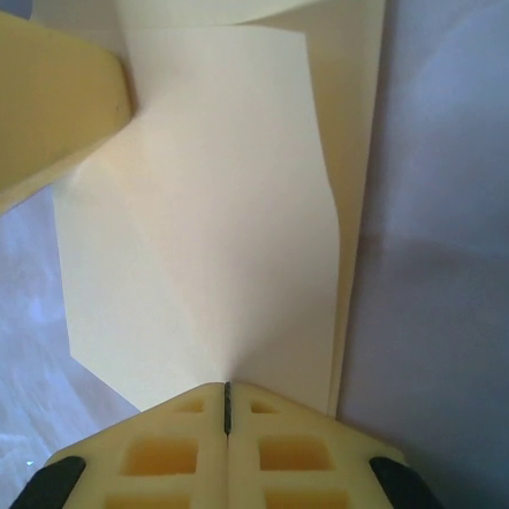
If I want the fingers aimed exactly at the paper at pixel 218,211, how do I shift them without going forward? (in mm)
Approximately 2mm to the left and 40mm up.

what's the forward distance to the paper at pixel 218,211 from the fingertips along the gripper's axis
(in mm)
I'd say 9mm.

